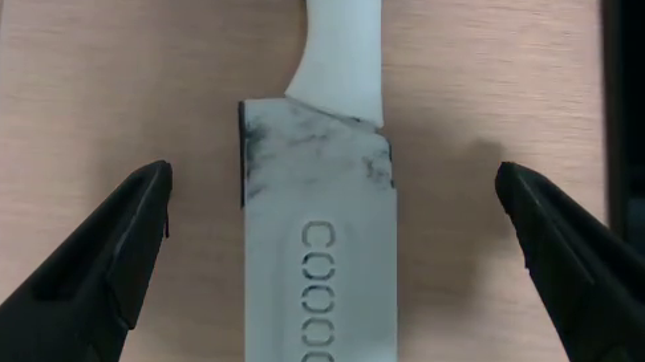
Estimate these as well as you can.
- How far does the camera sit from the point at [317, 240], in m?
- 0.118 metres
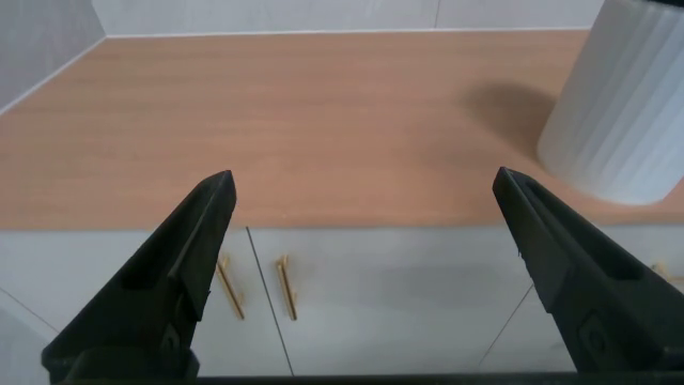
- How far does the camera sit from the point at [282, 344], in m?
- 0.710 metres
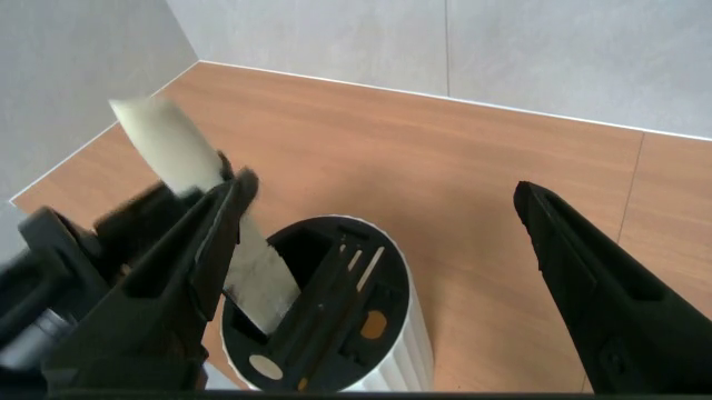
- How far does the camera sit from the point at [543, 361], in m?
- 0.399 metres
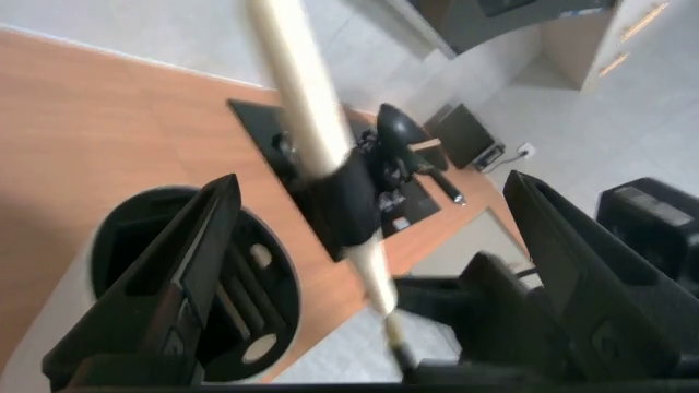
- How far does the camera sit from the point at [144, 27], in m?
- 0.579 metres
